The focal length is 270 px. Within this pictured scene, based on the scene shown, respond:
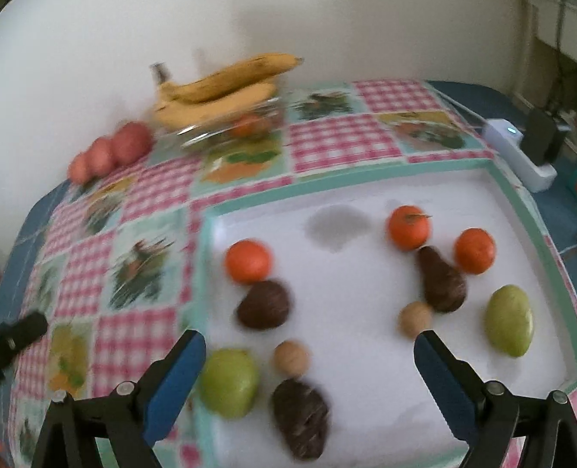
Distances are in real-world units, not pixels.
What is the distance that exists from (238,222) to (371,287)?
0.14 m

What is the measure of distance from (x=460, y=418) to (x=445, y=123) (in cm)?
37.2

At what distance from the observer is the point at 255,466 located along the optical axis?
5.13 inches

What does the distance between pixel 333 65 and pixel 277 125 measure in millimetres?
174

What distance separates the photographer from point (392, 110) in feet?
1.12

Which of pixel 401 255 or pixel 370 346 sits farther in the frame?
pixel 401 255

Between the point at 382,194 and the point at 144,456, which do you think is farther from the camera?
the point at 382,194

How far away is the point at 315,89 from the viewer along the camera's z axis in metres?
0.41

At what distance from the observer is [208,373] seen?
147mm

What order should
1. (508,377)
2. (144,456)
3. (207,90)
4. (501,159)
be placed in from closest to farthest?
1. (144,456)
2. (508,377)
3. (501,159)
4. (207,90)

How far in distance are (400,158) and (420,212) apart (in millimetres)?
98

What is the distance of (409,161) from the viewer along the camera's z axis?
255 millimetres

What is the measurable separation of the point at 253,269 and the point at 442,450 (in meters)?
0.19

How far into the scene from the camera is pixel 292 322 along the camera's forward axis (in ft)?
0.62

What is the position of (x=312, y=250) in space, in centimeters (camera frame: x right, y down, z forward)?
(2.0, 1.4, 22.1)

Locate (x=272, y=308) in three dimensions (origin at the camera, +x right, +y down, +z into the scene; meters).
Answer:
(-0.011, 0.049, 0.169)

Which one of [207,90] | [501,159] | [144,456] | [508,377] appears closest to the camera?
[144,456]

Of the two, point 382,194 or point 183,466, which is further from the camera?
point 382,194

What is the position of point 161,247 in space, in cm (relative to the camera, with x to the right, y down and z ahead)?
(-14.0, 1.2, 26.9)

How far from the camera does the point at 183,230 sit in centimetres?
27.3

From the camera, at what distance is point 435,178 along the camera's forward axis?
0.23m

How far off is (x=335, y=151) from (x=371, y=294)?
17.1 cm

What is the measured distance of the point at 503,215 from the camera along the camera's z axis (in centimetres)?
19.7
